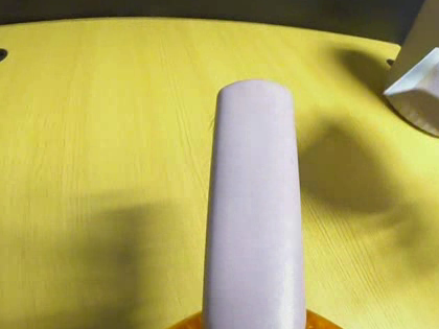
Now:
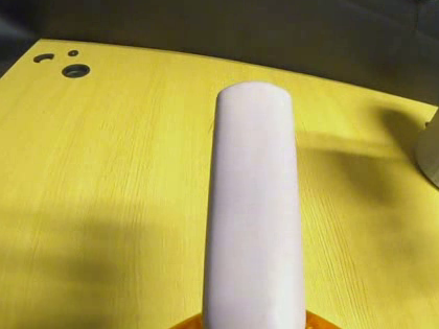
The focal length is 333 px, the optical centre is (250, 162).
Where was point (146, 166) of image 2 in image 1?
[84, 149]
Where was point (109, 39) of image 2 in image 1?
[26, 17]
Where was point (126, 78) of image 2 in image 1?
[49, 56]
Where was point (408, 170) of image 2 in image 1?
[381, 112]
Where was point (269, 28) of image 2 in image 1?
out of view
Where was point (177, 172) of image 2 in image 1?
[122, 150]
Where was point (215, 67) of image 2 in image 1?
[150, 28]
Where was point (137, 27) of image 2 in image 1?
out of view
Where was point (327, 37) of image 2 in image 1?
out of view
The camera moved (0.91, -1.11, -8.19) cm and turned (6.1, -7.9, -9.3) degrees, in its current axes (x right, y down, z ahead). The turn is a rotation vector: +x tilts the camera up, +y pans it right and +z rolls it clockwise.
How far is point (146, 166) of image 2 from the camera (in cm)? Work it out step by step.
In image 1: (84, 149)
Lens distortion: too large to triangulate
Estimated depth: about 43.0 cm
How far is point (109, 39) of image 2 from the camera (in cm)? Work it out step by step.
In image 1: (26, 17)
Lens distortion: too large to triangulate
Estimated depth: about 61.8 cm
